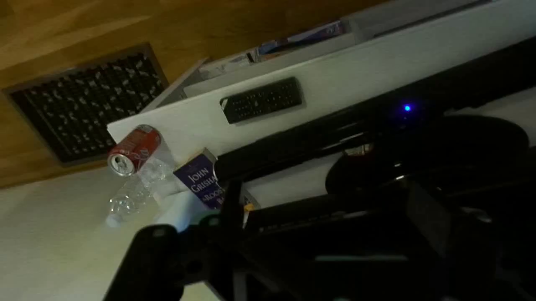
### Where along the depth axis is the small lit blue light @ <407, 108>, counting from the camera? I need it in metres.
Roughly 0.529 m.

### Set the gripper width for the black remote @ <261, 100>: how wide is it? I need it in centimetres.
Roughly 5.9 cm.

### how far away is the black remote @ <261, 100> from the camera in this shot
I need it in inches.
Roughly 24.1 in.

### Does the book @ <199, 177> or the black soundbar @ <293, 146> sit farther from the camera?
The book.

